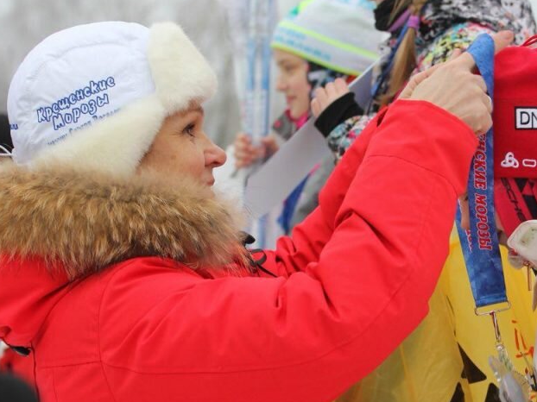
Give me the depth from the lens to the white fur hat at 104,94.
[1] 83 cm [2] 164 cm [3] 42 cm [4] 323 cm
2
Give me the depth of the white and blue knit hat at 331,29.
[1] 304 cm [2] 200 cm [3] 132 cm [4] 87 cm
1
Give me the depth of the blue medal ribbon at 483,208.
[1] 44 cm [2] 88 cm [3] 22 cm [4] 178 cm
4
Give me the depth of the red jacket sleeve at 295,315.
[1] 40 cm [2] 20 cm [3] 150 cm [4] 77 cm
3
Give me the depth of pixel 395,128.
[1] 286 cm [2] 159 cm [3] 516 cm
2
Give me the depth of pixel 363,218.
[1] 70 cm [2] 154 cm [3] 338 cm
2
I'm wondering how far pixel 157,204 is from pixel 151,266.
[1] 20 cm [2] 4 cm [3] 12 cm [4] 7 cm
4
